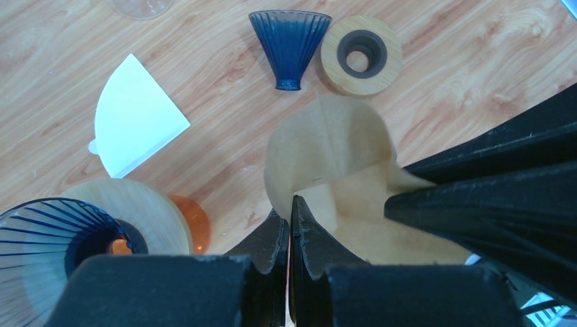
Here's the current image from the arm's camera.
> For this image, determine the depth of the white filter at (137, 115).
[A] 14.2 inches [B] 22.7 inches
A
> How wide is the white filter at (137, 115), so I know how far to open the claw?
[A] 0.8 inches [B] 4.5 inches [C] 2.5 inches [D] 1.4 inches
B
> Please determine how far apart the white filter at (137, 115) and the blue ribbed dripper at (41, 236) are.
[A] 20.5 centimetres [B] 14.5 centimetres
A
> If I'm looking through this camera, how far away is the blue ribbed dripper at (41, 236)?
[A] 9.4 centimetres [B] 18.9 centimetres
B
